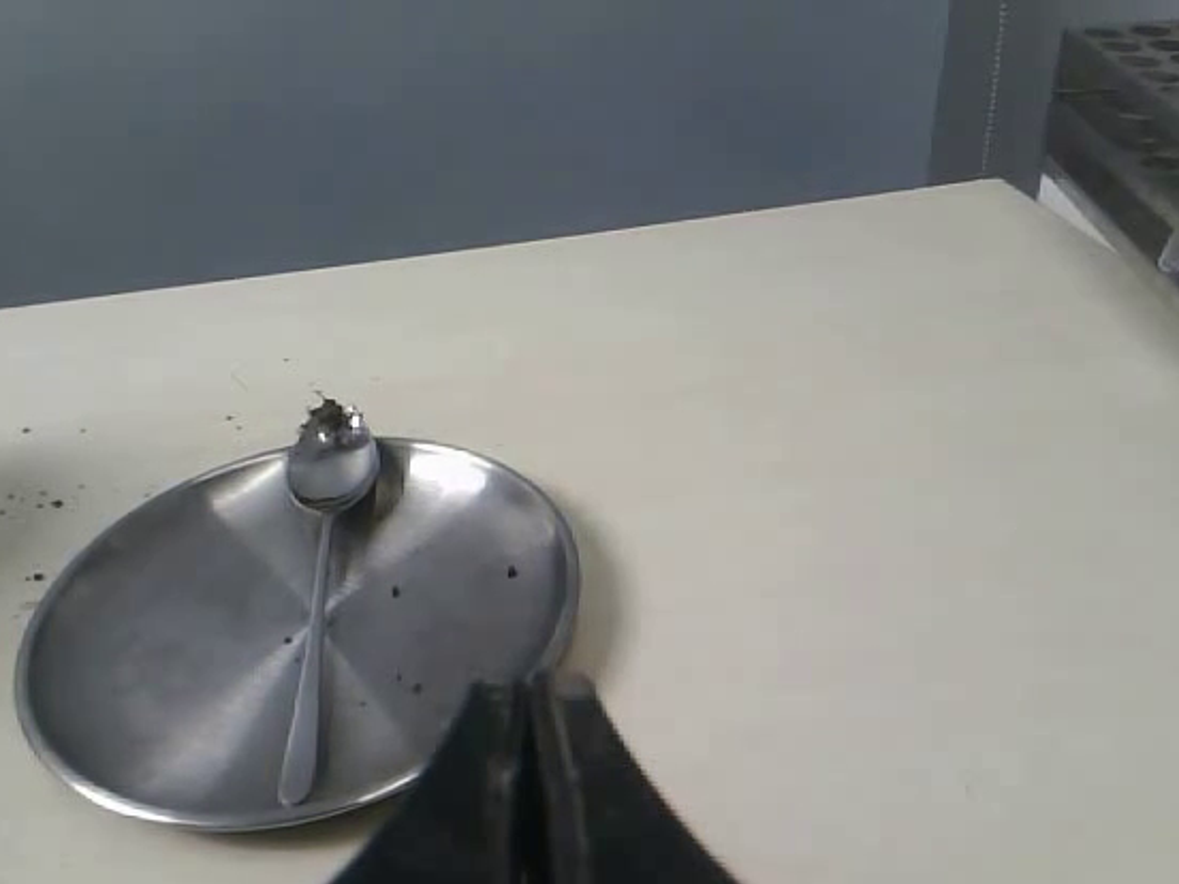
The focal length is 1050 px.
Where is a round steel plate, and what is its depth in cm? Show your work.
Position in the image: (161, 650)
Opposite edges: (23, 726), (572, 543)
Apparent span = sqrt((572 - 23)^2 + (726 - 543)^2) = 579 px
Actual span ≈ 20.3 cm
Distance from the camera = focal length * actual span / apparent span = 1050 * 20.3 / 579 = 36.8 cm
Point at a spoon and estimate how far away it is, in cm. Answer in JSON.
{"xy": [332, 460], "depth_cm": 44.4}
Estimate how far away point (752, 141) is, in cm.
89.6
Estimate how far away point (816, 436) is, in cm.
48.4
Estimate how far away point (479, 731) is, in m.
0.100
